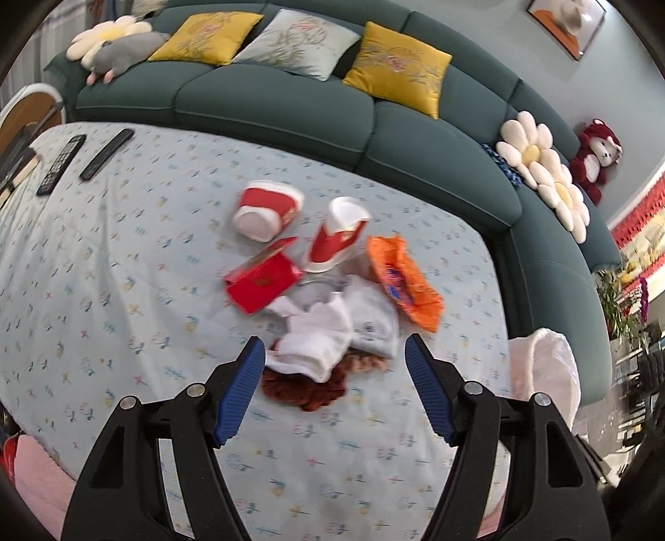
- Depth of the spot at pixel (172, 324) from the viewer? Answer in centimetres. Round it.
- It's 23 centimetres away.
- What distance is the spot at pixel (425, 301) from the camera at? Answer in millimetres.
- It's 328 millimetres away.
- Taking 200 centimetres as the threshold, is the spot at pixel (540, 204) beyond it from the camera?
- no
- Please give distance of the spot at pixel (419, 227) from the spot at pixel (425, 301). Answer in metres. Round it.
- Around 0.16 metres.
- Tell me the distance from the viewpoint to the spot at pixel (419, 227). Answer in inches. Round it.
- Close to 17 inches.
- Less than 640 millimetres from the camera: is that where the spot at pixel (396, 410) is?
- yes
